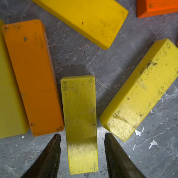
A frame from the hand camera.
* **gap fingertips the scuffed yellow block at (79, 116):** 2.4 cm
